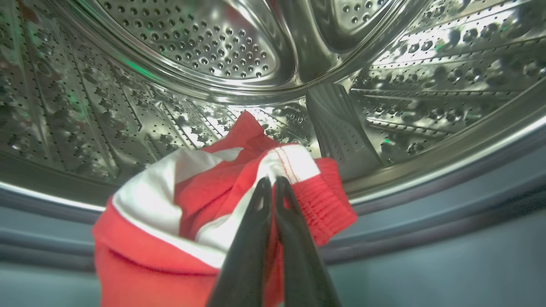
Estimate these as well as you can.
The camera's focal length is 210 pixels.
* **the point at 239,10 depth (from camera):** 27 centimeters
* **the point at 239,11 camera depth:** 27 centimeters
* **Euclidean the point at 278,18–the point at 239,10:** 5 centimeters
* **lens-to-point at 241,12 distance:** 28 centimeters
